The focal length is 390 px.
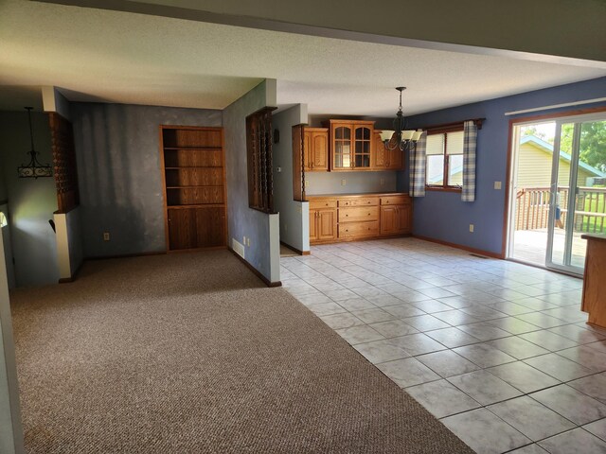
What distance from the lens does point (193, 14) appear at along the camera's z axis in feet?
6.20

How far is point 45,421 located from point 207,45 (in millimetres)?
2782

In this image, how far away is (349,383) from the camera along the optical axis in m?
2.53

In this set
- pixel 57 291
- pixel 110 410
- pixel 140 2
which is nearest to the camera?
pixel 140 2

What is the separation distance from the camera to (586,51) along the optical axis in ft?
8.84

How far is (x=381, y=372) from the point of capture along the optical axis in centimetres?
267

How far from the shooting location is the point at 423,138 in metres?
7.36

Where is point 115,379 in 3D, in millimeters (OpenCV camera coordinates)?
(-1258, 1029, 2596)

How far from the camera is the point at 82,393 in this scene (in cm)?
244

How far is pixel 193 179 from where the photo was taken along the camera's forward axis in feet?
22.0

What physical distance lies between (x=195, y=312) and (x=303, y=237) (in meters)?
2.95

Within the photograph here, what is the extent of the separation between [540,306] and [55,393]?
14.0ft

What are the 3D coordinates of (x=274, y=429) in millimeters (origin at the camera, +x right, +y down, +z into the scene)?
(-156, 1095, 2080)

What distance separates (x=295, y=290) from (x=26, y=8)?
340cm

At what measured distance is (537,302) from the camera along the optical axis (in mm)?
4070

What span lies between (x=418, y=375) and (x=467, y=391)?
12.6 inches

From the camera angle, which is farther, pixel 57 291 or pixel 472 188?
pixel 472 188

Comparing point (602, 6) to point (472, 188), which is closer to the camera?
point (602, 6)

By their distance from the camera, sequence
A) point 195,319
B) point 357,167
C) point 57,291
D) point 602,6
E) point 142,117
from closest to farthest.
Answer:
point 602,6 < point 195,319 < point 57,291 < point 142,117 < point 357,167

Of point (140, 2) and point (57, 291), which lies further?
point (57, 291)

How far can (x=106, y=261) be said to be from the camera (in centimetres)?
594

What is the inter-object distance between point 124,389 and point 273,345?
109 centimetres

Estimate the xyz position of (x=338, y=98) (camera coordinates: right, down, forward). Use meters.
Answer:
(0.53, -1.90, 5.71)
